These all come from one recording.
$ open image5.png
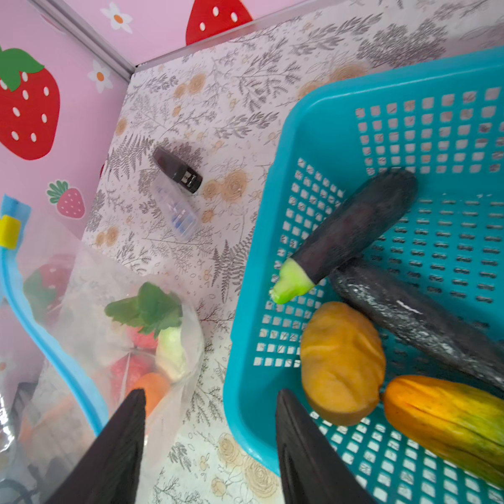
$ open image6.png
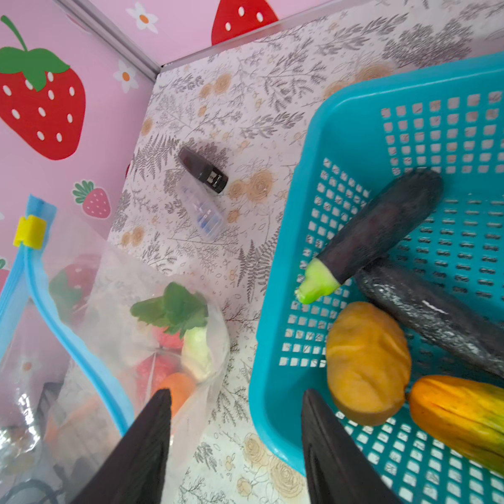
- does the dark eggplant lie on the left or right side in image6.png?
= right
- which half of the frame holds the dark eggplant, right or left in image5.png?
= right
